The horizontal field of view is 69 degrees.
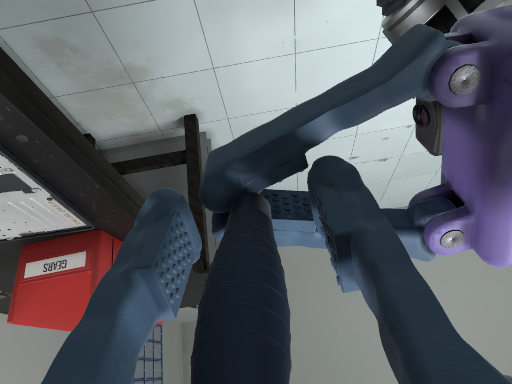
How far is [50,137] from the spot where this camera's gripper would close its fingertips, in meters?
0.351

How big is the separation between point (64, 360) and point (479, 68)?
0.441 feet

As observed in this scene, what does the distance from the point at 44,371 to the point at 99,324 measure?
1.352 meters

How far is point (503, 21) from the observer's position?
4.48 inches

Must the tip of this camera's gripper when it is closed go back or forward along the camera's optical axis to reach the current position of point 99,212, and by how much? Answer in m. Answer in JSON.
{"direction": "forward", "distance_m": 0.415}

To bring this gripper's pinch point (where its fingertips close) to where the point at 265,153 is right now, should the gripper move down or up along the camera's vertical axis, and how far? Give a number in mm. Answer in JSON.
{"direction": "up", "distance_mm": 20}

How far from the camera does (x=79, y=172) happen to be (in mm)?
449

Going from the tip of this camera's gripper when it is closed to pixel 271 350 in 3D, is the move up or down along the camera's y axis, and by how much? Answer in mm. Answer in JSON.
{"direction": "down", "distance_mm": 25}

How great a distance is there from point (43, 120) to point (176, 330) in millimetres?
2340

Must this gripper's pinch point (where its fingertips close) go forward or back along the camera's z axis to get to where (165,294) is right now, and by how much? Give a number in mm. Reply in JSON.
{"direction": "back", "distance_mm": 29}

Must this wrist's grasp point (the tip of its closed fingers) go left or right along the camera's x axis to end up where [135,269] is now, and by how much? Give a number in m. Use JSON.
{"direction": "left", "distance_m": 0.032}

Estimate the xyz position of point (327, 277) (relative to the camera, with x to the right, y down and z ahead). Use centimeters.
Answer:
(50.5, 60.4, 263.0)

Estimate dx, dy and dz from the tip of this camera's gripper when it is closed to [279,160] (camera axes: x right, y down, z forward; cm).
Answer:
(1.0, -1.7, -0.7)

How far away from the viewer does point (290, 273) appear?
267.4 cm

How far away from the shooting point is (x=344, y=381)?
2.339m

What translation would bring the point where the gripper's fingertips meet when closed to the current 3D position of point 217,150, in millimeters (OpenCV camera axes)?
(-13, -22, 9)

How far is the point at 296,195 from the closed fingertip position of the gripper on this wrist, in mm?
28

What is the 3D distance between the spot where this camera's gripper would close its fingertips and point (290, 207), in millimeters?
20

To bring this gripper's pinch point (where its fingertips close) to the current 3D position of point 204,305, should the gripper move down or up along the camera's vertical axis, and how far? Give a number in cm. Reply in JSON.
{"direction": "down", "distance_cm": 2.0}

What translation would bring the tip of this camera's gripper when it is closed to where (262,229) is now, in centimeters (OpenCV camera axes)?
(0.3, 0.5, -2.4)
